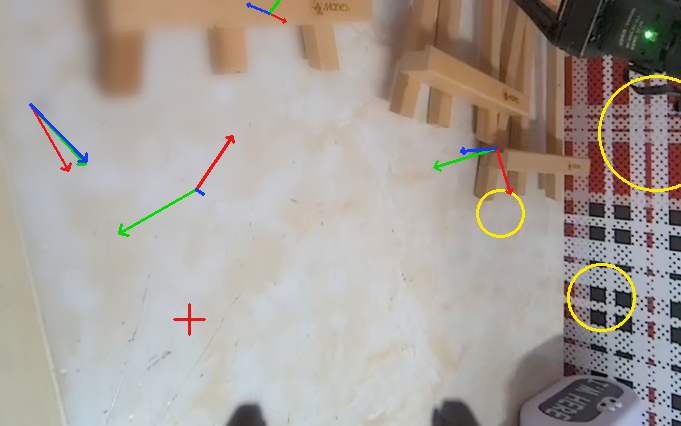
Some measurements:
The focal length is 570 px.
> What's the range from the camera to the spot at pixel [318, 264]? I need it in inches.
approximately 17.7 inches
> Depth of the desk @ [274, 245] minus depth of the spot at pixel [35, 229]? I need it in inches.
approximately 4.6 inches
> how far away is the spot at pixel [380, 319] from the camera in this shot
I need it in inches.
approximately 20.1 inches
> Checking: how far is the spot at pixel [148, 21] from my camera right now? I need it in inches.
approximately 10.8 inches
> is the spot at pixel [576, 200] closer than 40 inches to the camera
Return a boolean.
true
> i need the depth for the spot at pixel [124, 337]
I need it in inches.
approximately 13.4 inches
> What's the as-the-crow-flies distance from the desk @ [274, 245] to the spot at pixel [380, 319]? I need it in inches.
approximately 5.5 inches
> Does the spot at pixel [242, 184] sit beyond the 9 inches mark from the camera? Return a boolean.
true
